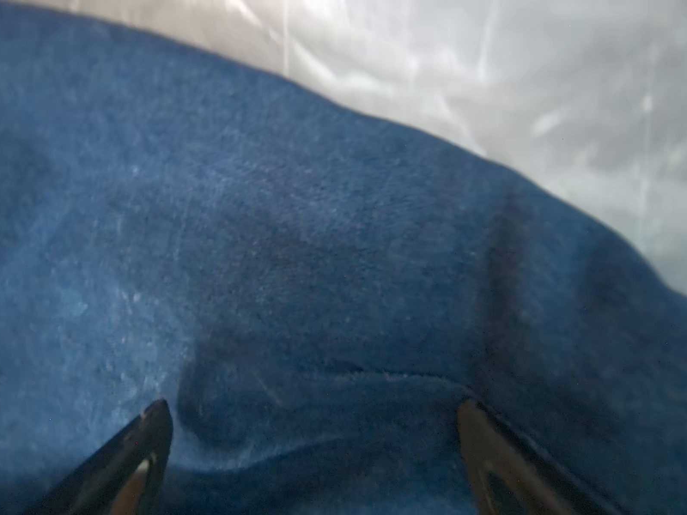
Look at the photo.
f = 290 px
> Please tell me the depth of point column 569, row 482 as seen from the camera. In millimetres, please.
68 millimetres
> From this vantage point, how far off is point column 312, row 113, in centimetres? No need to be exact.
10 centimetres
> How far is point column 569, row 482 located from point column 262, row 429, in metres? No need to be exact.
0.09 metres
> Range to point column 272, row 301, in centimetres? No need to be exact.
10 centimetres
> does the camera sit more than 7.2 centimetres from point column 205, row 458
Yes
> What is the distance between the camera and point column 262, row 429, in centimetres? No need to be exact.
10 centimetres
